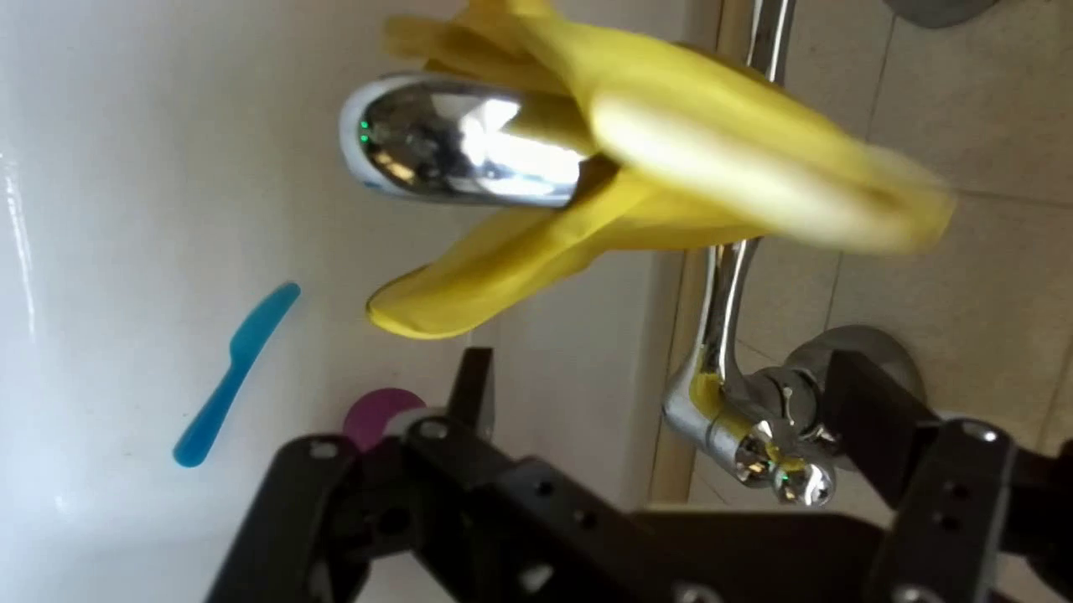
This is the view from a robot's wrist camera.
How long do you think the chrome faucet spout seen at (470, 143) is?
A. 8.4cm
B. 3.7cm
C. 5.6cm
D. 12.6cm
C.
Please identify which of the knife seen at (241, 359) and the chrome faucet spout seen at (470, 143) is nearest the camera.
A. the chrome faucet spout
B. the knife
A.
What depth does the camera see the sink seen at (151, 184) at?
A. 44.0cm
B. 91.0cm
A.
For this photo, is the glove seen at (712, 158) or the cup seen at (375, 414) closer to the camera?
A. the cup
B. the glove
B.
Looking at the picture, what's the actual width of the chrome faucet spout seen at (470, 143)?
2.7cm
